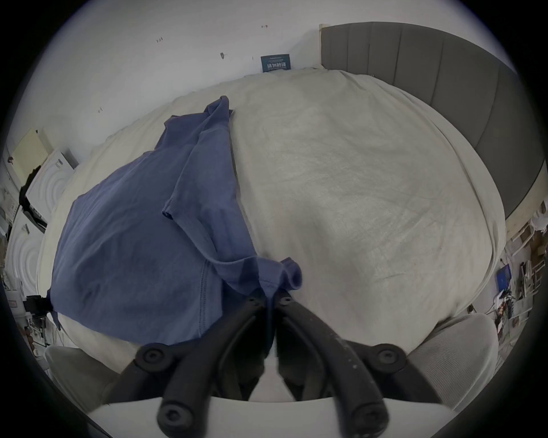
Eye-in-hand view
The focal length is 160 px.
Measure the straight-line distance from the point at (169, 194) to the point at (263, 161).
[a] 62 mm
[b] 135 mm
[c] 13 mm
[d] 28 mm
b
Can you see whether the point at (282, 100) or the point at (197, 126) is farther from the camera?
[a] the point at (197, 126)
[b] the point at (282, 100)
b
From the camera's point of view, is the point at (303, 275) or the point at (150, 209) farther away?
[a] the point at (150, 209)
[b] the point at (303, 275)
a
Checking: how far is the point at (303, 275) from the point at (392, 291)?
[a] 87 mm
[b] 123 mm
a
